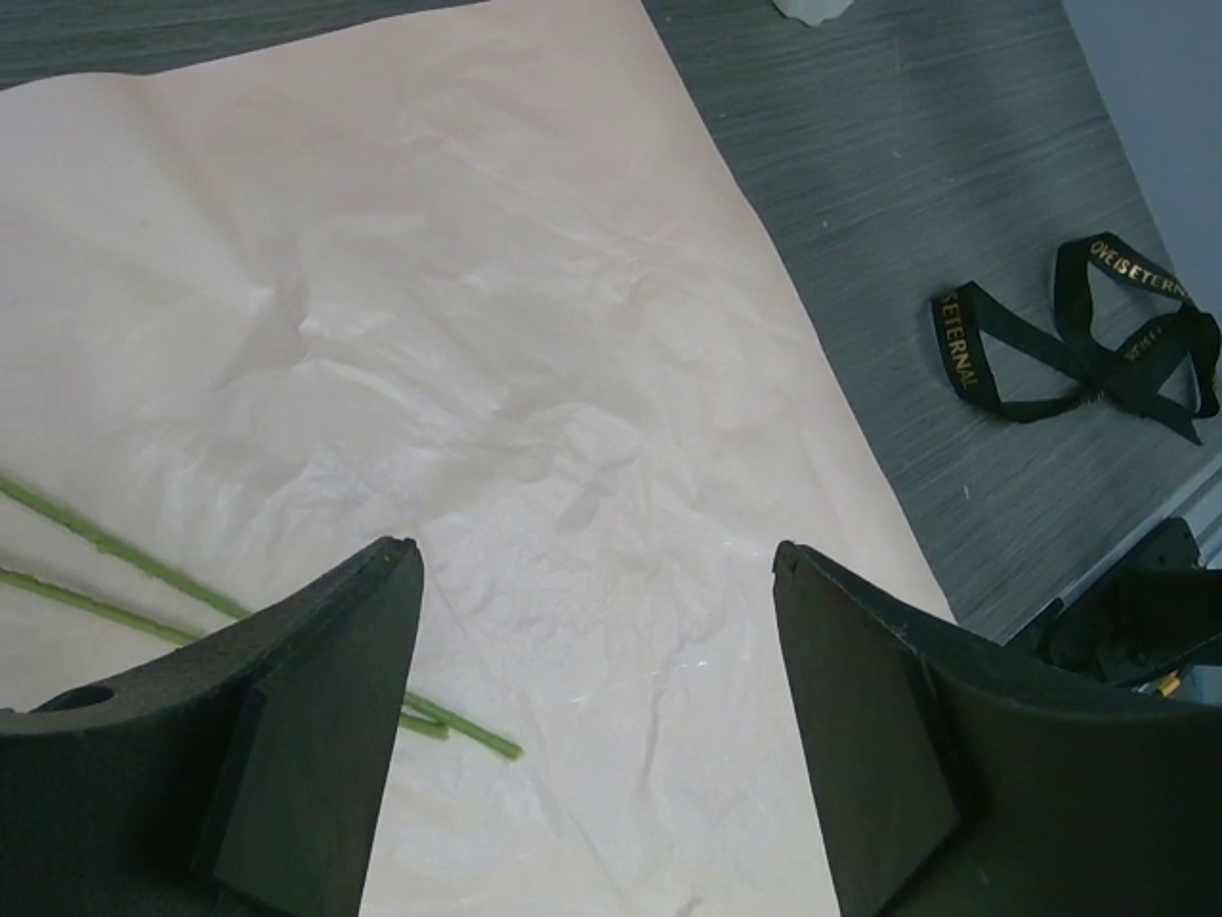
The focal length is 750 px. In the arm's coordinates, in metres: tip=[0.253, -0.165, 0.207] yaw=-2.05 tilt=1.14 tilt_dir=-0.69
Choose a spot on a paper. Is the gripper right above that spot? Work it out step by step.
Paper: pixel (434, 277)
Going straight down, the gripper lands at: (412, 594)
Error right in the picture: about 0.002 m
Error up in the picture: about 0.144 m
Picture right, in the arm's axes = (cos(yaw), sin(yaw)) = (cos(-2.05), sin(-2.05)) = (-0.461, -0.887)
Picture up, in the arm's axes = (-sin(yaw), cos(yaw)) = (0.887, -0.461)
Move = error right * picture right + error up * picture up = 0.002 * (-0.461, -0.887) + 0.144 * (0.887, -0.461) = (0.127, -0.068) m
New position = tip + move = (0.253, -0.165) + (0.127, -0.068) = (0.380, -0.233) m
Distance to move = sqrt(0.127^2 + (-0.068)^2) = 0.144 m
Lined up (within 0.02 m)? 0.144 >= 0.02, so no
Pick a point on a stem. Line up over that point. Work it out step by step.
Stem: pixel (52, 511)
Going straight down, the gripper lands at: (412, 594)
Error right in the picture: about -0.131 m
Error up in the picture: about 0.027 m
Picture right, in the arm's axes = (cos(yaw), sin(yaw)) = (cos(-2.05), sin(-2.05)) = (-0.461, -0.887)
Picture up, in the arm's axes = (-sin(yaw), cos(yaw)) = (0.887, -0.461)
Move = error right * picture right + error up * picture up = -0.131 * (-0.461, -0.887) + 0.027 * (0.887, -0.461) = (0.084, 0.104) m
New position = tip + move = (0.253, -0.165) + (0.084, 0.104) = (0.337, -0.061) m
Distance to move = sqrt(0.084^2 + 0.104^2) = 0.134 m
Lined up to begin with (within 0.02 m)? 0.134 >= 0.02, so no
